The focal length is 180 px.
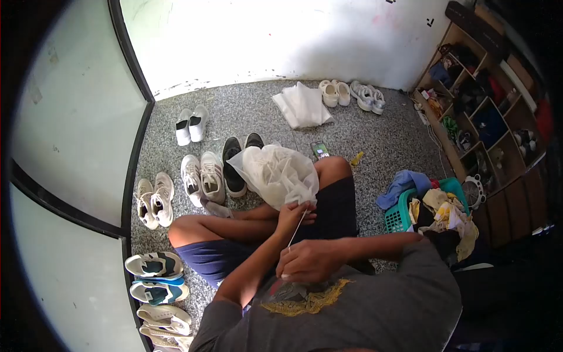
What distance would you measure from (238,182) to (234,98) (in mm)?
636

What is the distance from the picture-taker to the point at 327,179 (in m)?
0.616

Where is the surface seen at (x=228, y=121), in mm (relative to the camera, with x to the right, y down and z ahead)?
(-316, -316, 946)

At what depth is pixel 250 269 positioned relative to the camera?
1.287ft

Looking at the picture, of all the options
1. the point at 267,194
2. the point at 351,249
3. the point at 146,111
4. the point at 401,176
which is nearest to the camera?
the point at 351,249

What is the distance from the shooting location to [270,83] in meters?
1.126

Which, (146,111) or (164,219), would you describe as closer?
(164,219)

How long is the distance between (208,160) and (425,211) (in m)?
1.002

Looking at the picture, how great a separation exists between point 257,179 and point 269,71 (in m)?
0.855

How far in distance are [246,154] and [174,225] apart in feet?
1.250

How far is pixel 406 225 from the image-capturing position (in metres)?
0.563

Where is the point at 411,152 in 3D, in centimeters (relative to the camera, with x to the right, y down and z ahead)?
(88.4, -17.8, 101.7)

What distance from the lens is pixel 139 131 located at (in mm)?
818

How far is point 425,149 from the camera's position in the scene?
1050 millimetres

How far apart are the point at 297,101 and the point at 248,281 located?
3.048 feet

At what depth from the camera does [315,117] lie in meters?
0.943

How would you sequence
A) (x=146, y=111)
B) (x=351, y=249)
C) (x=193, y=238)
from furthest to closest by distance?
(x=146, y=111) → (x=193, y=238) → (x=351, y=249)

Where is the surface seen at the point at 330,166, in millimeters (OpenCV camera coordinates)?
(158, -39, 615)

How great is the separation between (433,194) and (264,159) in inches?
28.22

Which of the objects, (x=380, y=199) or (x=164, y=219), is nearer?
(x=164, y=219)

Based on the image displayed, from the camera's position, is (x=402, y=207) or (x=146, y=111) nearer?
(x=402, y=207)

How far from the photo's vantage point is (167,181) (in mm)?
710

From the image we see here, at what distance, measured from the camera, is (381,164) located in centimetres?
93.6
